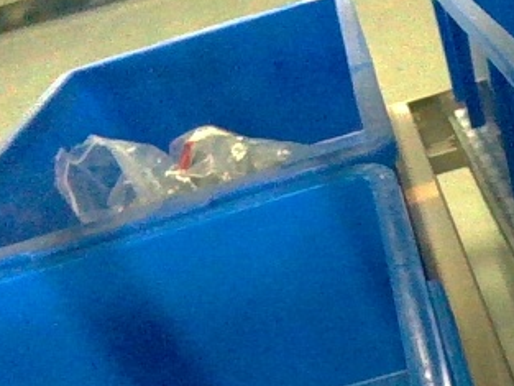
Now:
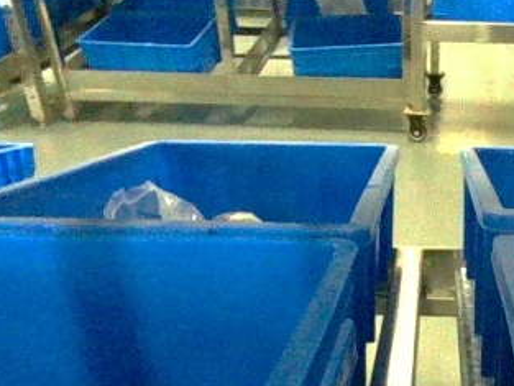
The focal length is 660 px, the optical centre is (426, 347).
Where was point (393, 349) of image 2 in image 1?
[433, 240]
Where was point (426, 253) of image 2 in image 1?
[413, 107]
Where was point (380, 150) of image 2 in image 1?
[329, 2]
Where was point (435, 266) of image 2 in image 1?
[427, 118]
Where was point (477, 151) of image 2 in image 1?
out of view
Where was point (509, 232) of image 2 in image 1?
out of view
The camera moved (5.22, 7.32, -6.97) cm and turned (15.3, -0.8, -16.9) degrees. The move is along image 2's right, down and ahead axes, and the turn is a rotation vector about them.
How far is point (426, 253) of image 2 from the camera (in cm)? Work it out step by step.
Match in image 1: (413, 107)
Lens distortion: small
With the camera's turn undone = (413, 107) rotated by (-15.3, 0.8, 16.9) degrees = (464, 298)
Disparity in y = 298 - 253 = 45 px
Pixels from centre = 298 - 347 = -49 px
Depth = (focal length * move down - pixels from centre * move ahead) / disparity = (660 * 7.32 - (-49) * (-6.97)) / 45 = (4831.2 - 341.53) / 45 = 4489.67 / 45 = 99.8 cm
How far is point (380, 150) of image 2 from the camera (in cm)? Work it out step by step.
Match in image 1: (329, 2)
Lens distortion: small
With the camera's turn undone = (329, 2) rotated by (-15.3, 0.8, 16.9) degrees = (417, 191)
Disparity in y = 191 - 150 = 41 px
Pixels from centre = 191 - 347 = -156 px
Depth = (focal length * move down - pixels from centre * move ahead) / disparity = (660 * 7.32 - (-156) * (-6.97)) / 41 = (4831.2 - 1087.32) / 41 = 3743.88 / 41 = 91.3 cm
